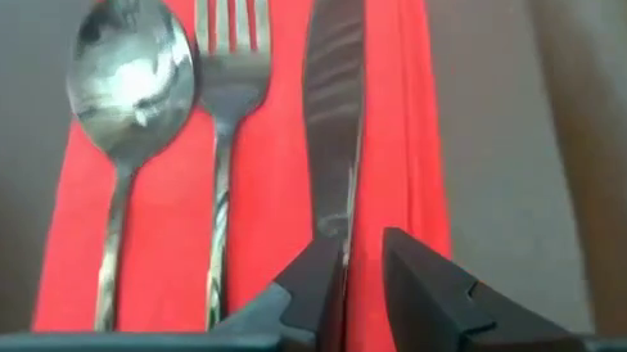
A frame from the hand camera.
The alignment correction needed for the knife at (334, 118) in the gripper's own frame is 0.3 in left and 1.2 in up.
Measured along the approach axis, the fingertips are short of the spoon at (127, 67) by 1.5 in.
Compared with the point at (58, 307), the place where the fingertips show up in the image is higher.
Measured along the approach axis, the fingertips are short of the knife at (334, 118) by 1.1 in.
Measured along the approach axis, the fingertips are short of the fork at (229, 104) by 1.4 in.
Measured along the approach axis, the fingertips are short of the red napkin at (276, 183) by 0.9 in.
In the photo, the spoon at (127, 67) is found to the left of the gripper.
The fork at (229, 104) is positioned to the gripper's left.
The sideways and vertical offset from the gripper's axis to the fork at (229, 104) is 1.7 in left and 1.3 in up.
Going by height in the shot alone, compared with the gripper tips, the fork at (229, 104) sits higher.
